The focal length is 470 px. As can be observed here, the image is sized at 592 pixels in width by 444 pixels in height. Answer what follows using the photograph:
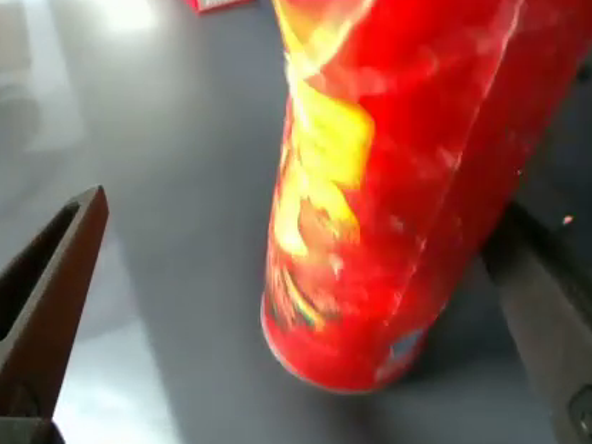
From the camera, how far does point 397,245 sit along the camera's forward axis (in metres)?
0.10

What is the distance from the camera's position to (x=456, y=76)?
74mm

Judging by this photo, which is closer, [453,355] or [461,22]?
[461,22]

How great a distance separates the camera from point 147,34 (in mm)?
325

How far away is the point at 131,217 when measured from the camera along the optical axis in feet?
0.76

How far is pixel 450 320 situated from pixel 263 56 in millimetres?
203

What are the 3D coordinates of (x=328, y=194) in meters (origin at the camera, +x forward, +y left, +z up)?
(0.102, -0.007, 0.006)

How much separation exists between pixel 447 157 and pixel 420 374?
130 mm

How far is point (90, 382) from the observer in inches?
7.27

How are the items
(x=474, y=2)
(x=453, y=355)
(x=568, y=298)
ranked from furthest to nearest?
1. (x=453, y=355)
2. (x=568, y=298)
3. (x=474, y=2)

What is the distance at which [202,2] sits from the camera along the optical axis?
1.080 ft

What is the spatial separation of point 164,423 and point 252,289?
6.6 cm

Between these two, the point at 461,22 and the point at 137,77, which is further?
the point at 137,77

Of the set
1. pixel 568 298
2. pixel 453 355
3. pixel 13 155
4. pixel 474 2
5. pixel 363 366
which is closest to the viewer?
pixel 474 2

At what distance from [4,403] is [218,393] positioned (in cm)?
12.5

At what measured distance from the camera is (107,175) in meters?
0.25

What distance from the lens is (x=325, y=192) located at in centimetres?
10.1

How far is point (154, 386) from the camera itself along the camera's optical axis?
18.5cm

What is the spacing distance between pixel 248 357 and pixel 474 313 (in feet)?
0.32

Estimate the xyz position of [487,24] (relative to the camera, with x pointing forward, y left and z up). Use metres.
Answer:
(0.068, -0.027, 0.028)

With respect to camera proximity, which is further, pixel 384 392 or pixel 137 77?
pixel 137 77

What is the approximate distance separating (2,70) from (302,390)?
11.49 inches

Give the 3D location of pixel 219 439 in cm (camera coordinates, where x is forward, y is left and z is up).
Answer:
(17.6, 2.9, -8.3)
